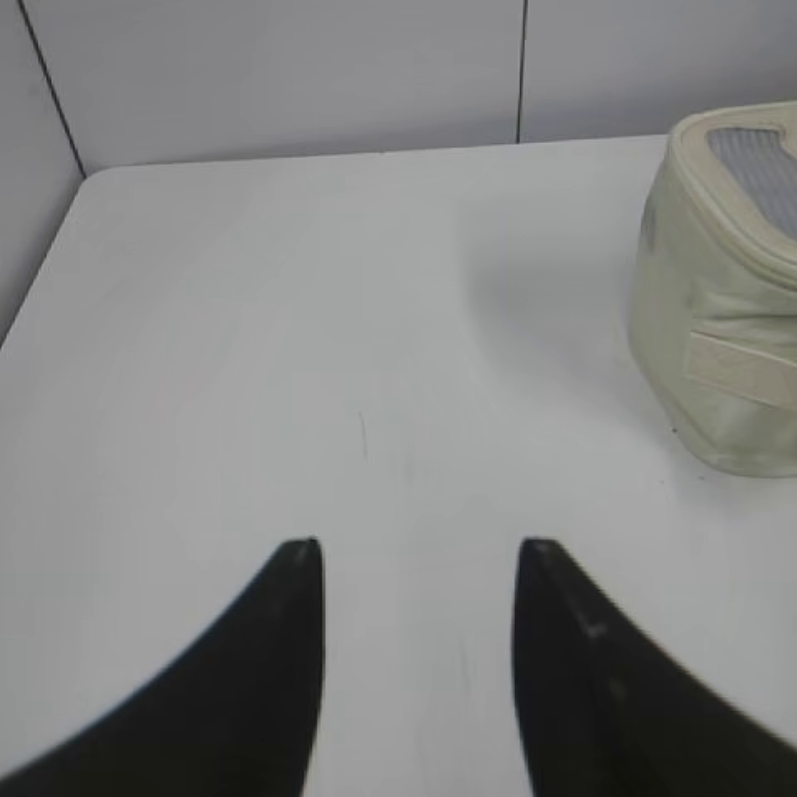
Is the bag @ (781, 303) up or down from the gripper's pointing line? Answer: down
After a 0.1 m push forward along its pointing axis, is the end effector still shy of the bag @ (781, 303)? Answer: yes
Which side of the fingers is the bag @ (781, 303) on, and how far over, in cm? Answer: right 16.5 cm
